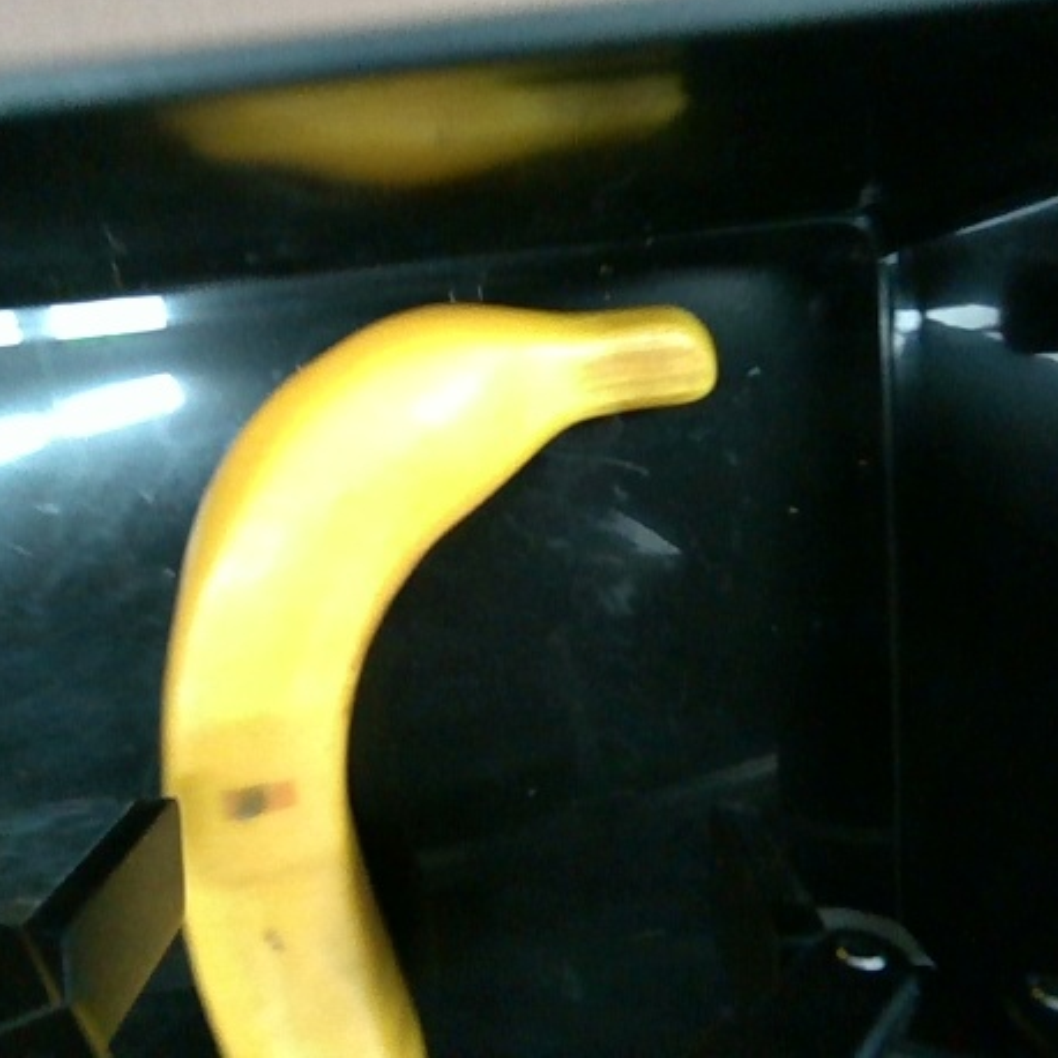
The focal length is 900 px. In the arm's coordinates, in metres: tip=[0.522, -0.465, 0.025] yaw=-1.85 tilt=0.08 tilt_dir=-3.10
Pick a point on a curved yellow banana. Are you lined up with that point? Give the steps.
Curved yellow banana: pixel (384, 440)
Going straight down, the gripper lands at: (450, 786)
Gap right in the image ~ -0.007 m
Gap up in the image ~ 0.077 m
Image right, in the arm's axes = (cos(yaw), sin(yaw)) = (cos(-1.85), sin(-1.85)) = (-0.276, -0.961)
Image up, in the arm's axes = (-sin(yaw), cos(yaw)) = (0.961, -0.276)
Move = gap right * image right + gap up * image up = -0.007 * (-0.276, -0.961) + 0.077 * (0.961, -0.276) = (0.076, -0.015) m
Target = tip + move = (0.522, -0.465) + (0.076, -0.015) = (0.598, -0.480) m
Distance to move = sqrt(0.076**2 + (-0.015)**2) = 0.077 m
Lined up (within 0.02 m)? 0.077 >= 0.02, so no
